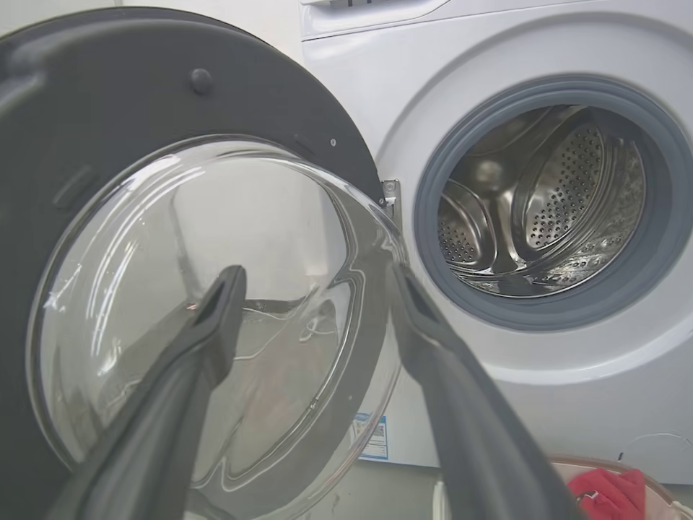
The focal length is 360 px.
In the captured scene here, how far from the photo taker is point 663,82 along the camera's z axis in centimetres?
39.0

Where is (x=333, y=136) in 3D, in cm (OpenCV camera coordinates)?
(-1.4, -12.4, 35.3)

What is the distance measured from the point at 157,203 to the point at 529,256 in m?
0.89

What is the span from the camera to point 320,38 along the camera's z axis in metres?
0.42

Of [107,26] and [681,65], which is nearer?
[107,26]

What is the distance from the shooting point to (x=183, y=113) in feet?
0.77

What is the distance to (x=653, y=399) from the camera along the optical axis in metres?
0.53

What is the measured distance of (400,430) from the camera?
639 mm

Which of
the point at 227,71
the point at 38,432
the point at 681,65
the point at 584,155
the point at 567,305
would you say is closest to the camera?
the point at 38,432

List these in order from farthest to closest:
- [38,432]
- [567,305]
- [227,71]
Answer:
[567,305], [227,71], [38,432]

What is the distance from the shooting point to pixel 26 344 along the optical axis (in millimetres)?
183

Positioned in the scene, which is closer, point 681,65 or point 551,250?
point 681,65

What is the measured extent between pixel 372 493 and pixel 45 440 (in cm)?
60.8

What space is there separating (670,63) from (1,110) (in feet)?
1.95

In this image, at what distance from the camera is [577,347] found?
21.02 inches

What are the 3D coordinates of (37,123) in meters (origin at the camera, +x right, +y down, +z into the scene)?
(-0.163, -0.072, 0.172)

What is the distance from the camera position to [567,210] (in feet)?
2.71

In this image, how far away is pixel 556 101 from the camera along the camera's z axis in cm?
41.8

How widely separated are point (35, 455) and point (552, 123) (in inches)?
36.82

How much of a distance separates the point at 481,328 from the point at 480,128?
0.29m

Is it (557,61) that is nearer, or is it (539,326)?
(557,61)

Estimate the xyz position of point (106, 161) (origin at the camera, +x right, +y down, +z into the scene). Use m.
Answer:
(-0.143, -0.058, 0.200)

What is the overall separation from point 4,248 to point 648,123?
60.0 centimetres
